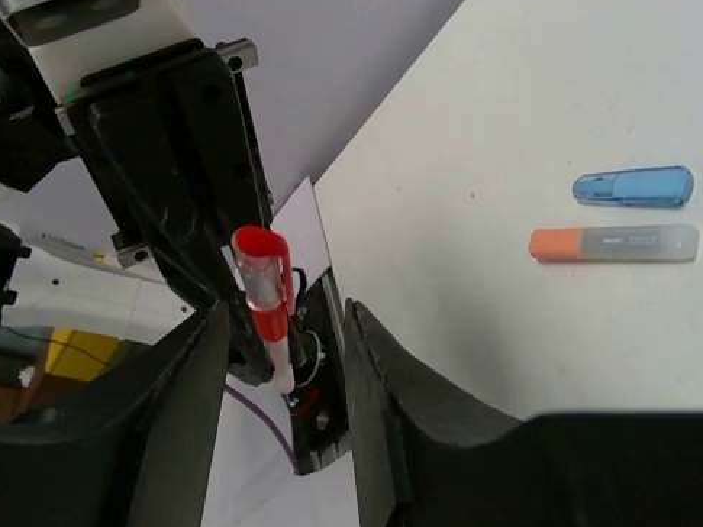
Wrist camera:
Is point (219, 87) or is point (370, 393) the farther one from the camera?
Point (219, 87).

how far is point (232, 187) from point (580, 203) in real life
13.0 inches.

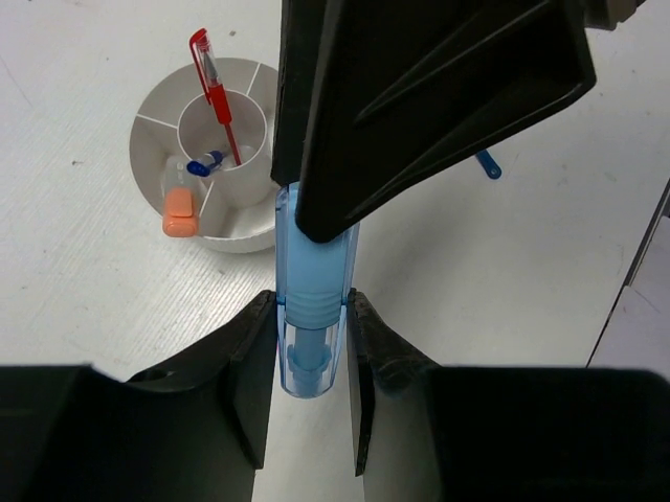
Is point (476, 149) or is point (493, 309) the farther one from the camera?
Point (493, 309).

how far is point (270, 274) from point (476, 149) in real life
12.0 inches.

